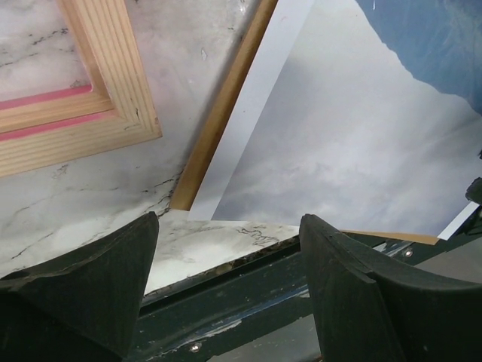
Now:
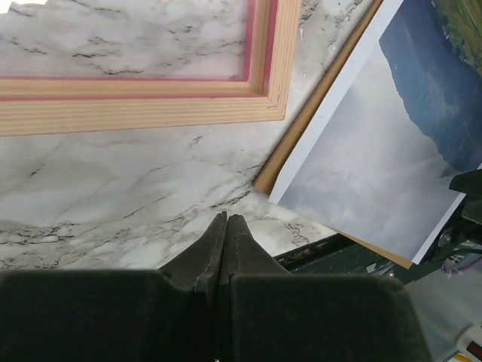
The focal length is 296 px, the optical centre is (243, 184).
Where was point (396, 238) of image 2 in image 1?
[409, 219]
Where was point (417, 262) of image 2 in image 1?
[446, 237]
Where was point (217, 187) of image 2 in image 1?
[120, 211]
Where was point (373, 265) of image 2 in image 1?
[383, 245]
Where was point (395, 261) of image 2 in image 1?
[412, 240]
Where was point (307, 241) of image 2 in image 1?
[276, 240]
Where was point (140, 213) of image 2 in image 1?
[30, 252]
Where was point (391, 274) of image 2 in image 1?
[408, 253]
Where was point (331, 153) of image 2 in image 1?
[279, 148]
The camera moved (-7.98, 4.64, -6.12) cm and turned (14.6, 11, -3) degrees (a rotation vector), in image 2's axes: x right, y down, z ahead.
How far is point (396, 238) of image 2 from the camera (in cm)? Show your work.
In image 1: (409, 219)
Lens distortion: small
Without the rotation = (409, 219) rotated by (-14.6, -11, 3) degrees = (345, 301)
Shift in y = 301 − 238 = 63 px
Pixels from centre = 301 − 184 = 117 px
Depth = (focal length × move down − pixels from centre × move ahead) ÷ shift = (296 × 4.64 − 117 × (-6.12)) ÷ 63 = (1373.44 − (-716.04)) ÷ 63 = 2089.48 ÷ 63 = 33.2 cm
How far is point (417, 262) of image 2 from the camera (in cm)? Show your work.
In image 1: (446, 237)
Lens distortion: small
Without the rotation = (446, 237) rotated by (-14.6, -11, 3) degrees = (379, 319)
Shift in y = 319 − 262 = 57 px
Pixels from centre = 319 − 184 = 135 px
Depth = (focal length × move down − pixels from centre × move ahead) ÷ shift = (296 × 4.64 − 135 × (-6.12)) ÷ 57 = (1373.44 − (-826.2)) ÷ 57 = 2199.64 ÷ 57 = 38.6 cm
